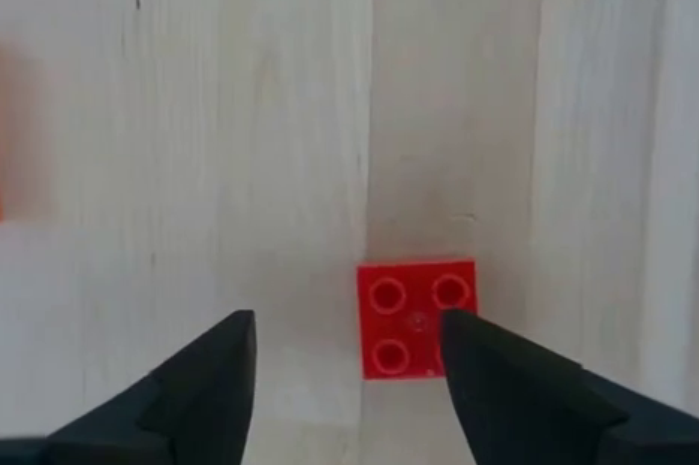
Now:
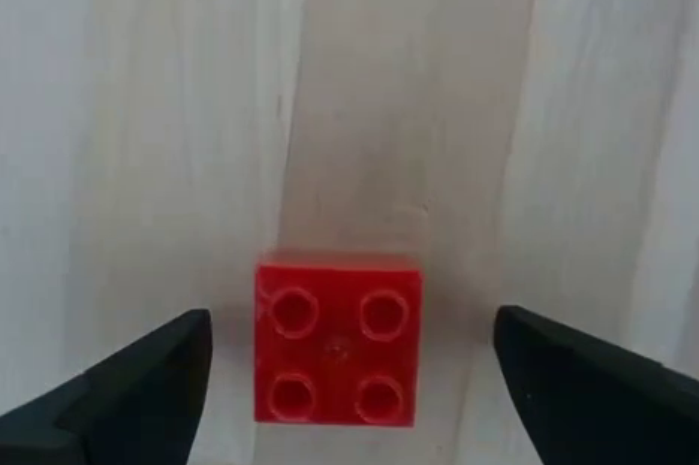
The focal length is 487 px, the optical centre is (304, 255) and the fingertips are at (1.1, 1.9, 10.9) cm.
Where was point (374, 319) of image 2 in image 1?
[444, 296]
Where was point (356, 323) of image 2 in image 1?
[431, 300]
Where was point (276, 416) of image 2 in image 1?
[380, 372]
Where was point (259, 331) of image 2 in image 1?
[362, 311]
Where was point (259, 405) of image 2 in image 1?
[366, 366]
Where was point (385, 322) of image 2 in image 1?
[452, 297]
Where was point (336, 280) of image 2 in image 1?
[414, 271]
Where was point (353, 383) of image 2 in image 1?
[434, 344]
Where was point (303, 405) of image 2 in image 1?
[399, 363]
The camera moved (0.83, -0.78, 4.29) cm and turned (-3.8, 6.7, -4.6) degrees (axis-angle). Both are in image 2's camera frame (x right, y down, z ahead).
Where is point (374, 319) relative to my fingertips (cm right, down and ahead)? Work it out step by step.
Same point in image 1: (444, 296)
Lens distortion: small
Corrected for the turn = (444, 296) rotated by (3.8, -6.7, 4.6) degrees = (381, 271)
Shift in y = 271 − 319 = -48 px
Pixels from centre = 271 − 255 = 16 px
Depth = (focal length × move down − pixels from centre × move ahead) ÷ shift = (487 × (-0.78) − 16 × 4.29) ÷ (-48) = (-379.86 − 68.64) ÷ (-48) = -448.5 ÷ (-48) = 9.3 cm
Right of the camera = (x − centre x) × depth ÷ focal length = (374 − 304) × 9.3 ÷ 487 = 1.3 cm
Down from the camera = (y − centre y) × depth ÷ focal length = (319 − 255) × 9.3 ÷ 487 = 1.2 cm
Offset = (right, down, depth) − fingertips = (1.3, 1.2, 9.3) − (1.1, 1.9, 10.9) = (0.2, -0.7, -1.6) cm
If I closed now, would that point be between the fingertips? maybe
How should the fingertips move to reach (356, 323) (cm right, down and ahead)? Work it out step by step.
Same point in image 1: (431, 300)
Lens distortion: small
Corrected for the turn = (431, 300) rotated by (3.8, -6.7, 4.6) degrees = (369, 274)
Shift in y = 274 − 323 = -49 px
Pixels from centre = 274 − 255 = 19 px
Depth = (focal length × move down − pixels from centre × move ahead) ÷ shift = (487 × (-0.78) − 19 × 4.29) ÷ (-49) = (-379.86 − 81.51) ÷ (-49) = -461.37 ÷ (-49) = 9.4 cm
Right of the camera = (x − centre x) × depth ÷ focal length = (356 − 304) × 9.4 ÷ 487 = 1.0 cm
Down from the camera = (y − centre y) × depth ÷ focal length = (323 − 255) × 9.4 ÷ 487 = 1.3 cm
Offset = (right, down, depth) − fingertips = (1.0, 1.3, 9.4) − (1.1, 1.9, 10.9) = (-0.1, -0.6, -1.5) cm
If I closed now, would that point be between the fingertips? maybe
